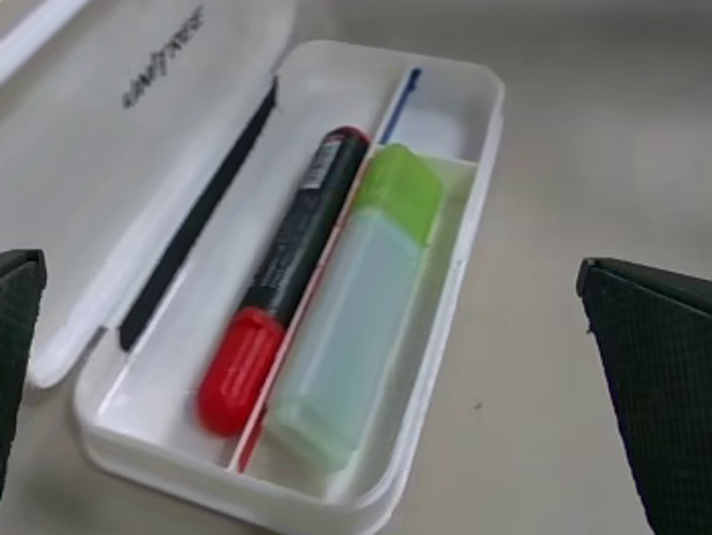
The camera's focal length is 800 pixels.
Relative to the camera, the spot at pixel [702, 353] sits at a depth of 3.2 in.
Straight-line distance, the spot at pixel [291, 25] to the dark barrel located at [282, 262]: 5.1 in.
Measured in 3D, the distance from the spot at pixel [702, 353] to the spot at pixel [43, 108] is 5.6 in.
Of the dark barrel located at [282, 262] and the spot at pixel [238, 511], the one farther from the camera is the dark barrel located at [282, 262].
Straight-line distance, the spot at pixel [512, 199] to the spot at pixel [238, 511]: 5.7 in.
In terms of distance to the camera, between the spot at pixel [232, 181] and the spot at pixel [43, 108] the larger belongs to the spot at pixel [232, 181].
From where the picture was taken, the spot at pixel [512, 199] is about 10.9 in away.
